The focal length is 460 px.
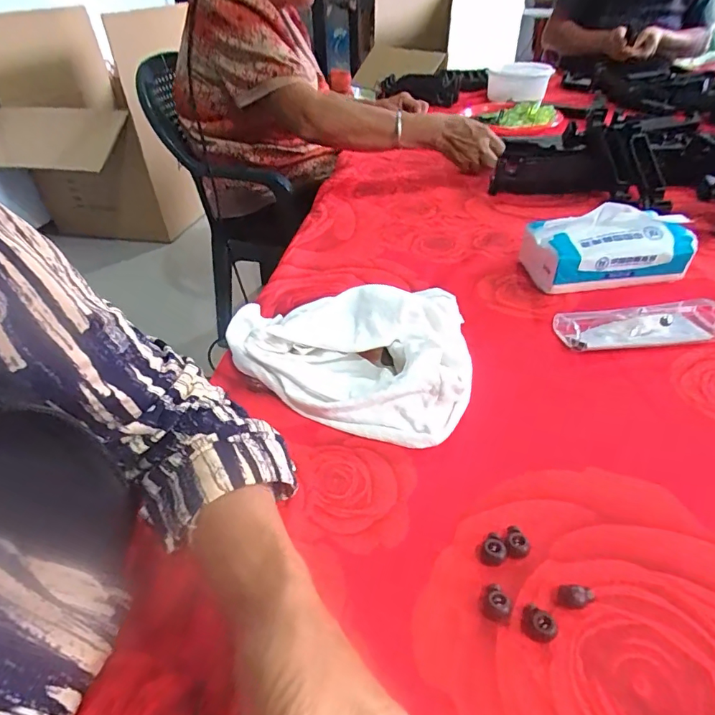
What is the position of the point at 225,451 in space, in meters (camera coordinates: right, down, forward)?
(-0.084, 0.060, 0.295)

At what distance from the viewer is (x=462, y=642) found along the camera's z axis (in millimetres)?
260

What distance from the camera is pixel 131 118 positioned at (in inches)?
59.45

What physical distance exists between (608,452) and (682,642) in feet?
0.414

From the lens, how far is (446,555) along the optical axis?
0.300 m

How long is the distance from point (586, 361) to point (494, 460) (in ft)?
0.494

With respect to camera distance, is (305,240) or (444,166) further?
(444,166)

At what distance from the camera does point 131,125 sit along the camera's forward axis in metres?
1.527

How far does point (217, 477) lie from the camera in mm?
278

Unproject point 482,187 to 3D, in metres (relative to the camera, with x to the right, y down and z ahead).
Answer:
(0.207, -0.281, 0.765)

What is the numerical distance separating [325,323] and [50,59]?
1.970m

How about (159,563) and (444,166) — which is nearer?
(159,563)

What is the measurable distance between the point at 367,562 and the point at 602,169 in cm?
69.8

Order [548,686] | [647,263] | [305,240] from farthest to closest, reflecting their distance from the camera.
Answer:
[305,240], [647,263], [548,686]

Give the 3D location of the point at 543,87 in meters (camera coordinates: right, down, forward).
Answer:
(0.440, -0.639, 1.094)

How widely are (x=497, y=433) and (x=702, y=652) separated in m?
0.175

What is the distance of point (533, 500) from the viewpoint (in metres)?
0.324

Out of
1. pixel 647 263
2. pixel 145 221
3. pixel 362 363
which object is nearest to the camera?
pixel 362 363

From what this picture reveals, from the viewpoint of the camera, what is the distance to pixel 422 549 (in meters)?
0.305

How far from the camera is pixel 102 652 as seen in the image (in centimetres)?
24.2

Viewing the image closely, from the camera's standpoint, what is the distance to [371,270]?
0.586 metres

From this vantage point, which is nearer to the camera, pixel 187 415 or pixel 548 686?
pixel 548 686

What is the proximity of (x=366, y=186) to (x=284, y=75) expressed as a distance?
0.216 metres
